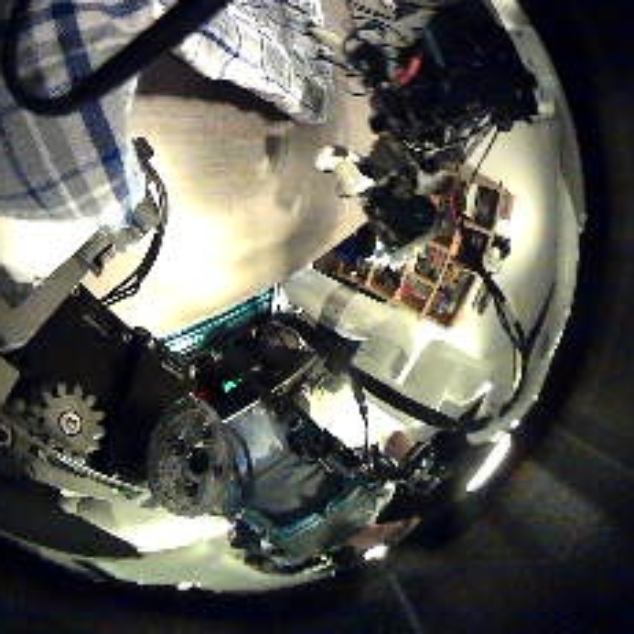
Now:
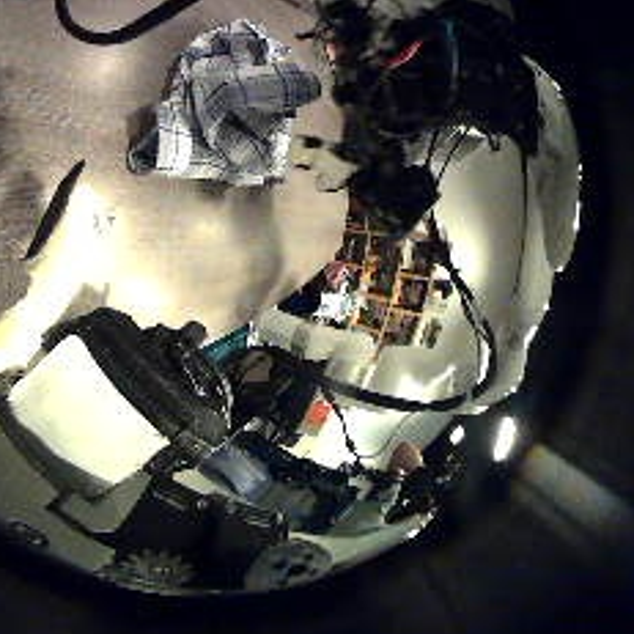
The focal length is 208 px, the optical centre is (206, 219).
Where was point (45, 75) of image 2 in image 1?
out of view
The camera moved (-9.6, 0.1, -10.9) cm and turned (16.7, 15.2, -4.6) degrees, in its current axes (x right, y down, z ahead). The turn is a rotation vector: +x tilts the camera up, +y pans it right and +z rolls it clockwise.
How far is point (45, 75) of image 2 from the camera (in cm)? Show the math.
Same point in image 1: out of view, so can't triangulate
Depth ≈ 12.4 cm
